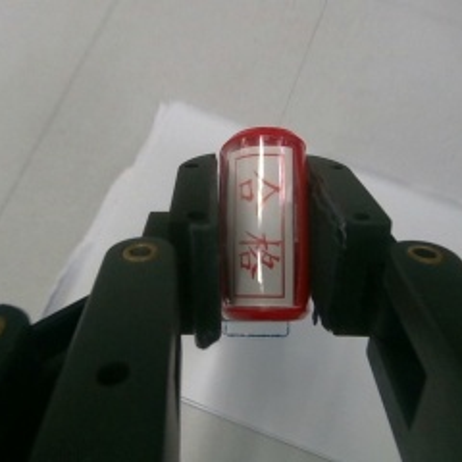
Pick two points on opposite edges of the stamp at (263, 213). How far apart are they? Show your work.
Actual span ≈ 4.8 cm
Edges: (261, 127), (266, 320)
Span in pixels = √((266 − 261)² + (320 − 127)²) = 193 px
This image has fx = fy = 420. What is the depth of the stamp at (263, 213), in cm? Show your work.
Distance from the camera = focal length × actual span ÷ span in pixels = 420 × 4.8 ÷ 193 = 10.4 cm
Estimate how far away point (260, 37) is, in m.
0.189
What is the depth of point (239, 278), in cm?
10.3
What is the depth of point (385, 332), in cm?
8.2
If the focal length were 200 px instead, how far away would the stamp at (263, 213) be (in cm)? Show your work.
Distance from the camera = focal length × actual span ÷ span in pixels = 200 × 4.8 ÷ 193 = 5.0 cm
